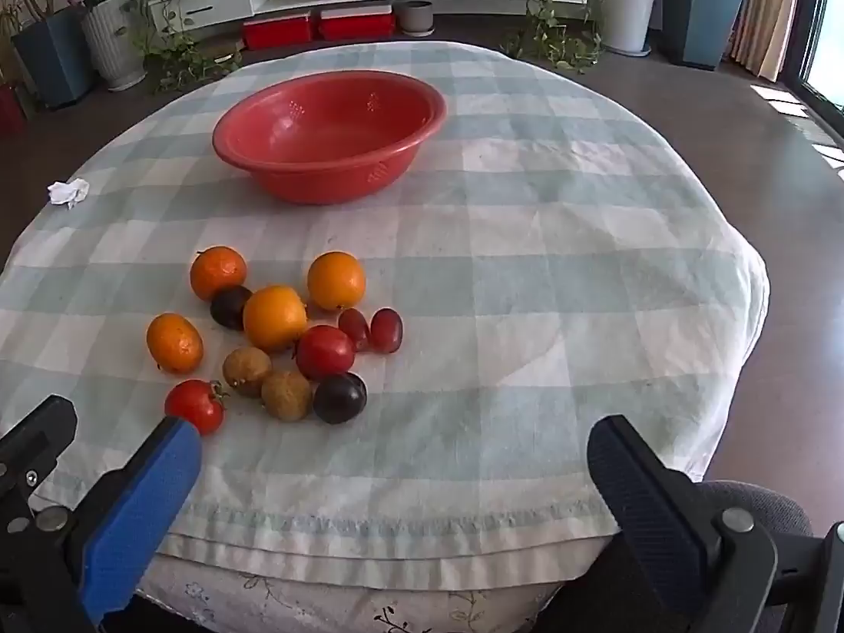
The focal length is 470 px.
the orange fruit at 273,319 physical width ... 3.9 cm
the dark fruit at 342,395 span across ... 2.8 cm
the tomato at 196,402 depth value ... 23.1 cm
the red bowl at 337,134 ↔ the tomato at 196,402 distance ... 30.8 cm
